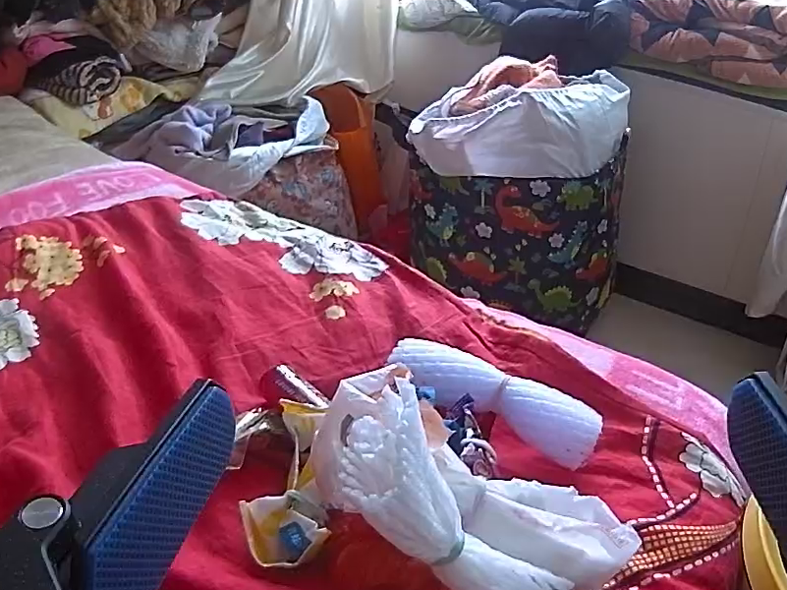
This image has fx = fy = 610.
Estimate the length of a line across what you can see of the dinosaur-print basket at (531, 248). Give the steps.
Physical size ~ 50.3 cm
Edges: (412, 217), (617, 236)
Size in the image = sqrt((617 - 412)**2 + (236 - 217)**2) = 206 px
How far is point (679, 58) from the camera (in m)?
1.497
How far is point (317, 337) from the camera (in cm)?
46.0
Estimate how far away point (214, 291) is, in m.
0.496
